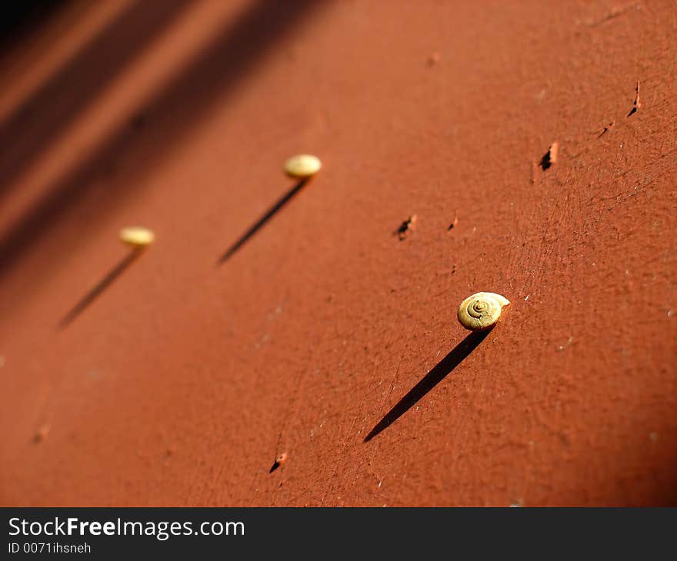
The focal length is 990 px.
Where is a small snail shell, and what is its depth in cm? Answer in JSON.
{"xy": [481, 310], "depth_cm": 20.5}
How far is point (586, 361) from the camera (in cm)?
18.9
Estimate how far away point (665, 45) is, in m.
0.233
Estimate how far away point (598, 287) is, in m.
0.198
